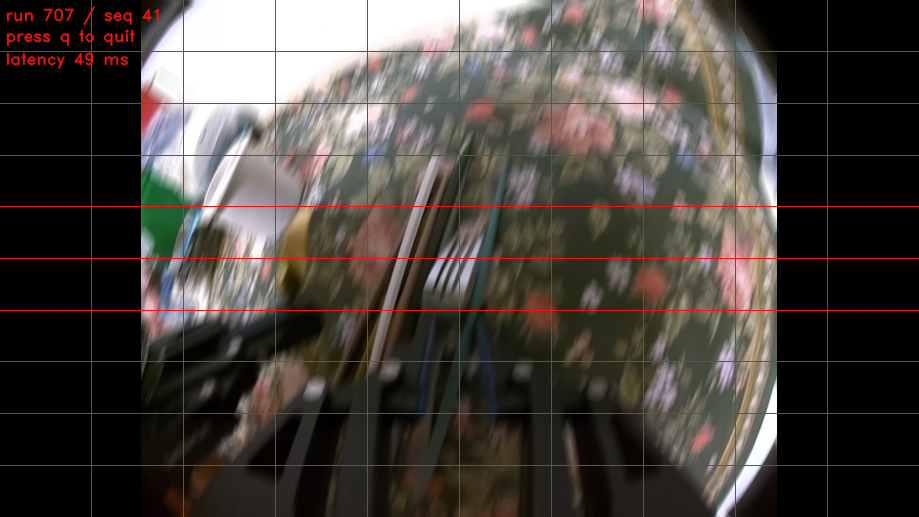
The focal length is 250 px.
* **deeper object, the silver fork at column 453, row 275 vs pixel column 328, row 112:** pixel column 328, row 112
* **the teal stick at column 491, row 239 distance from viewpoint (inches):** 5.3
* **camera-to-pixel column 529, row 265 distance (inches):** 4.8
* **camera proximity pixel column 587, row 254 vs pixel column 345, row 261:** pixel column 587, row 254
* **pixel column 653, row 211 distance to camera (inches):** 4.1
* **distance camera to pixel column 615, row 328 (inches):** 3.9
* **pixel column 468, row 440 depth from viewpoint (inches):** 4.5
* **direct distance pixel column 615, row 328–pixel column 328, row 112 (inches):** 14.9
